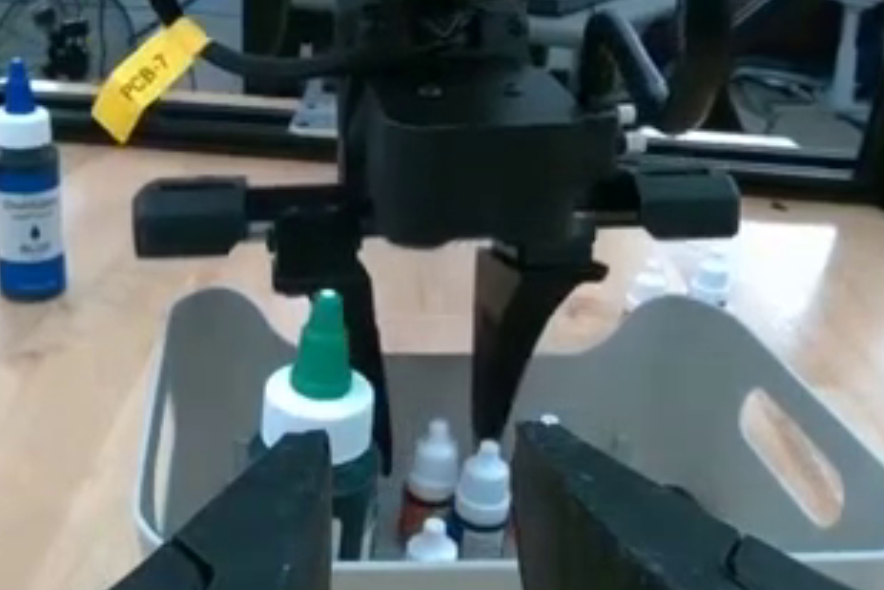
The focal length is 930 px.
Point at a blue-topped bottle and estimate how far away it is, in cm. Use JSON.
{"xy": [24, 158], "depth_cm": 43.1}
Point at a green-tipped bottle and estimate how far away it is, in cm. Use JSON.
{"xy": [316, 393], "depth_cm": 24.3}
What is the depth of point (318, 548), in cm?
8.7
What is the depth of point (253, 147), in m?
0.688
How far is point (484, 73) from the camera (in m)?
0.224
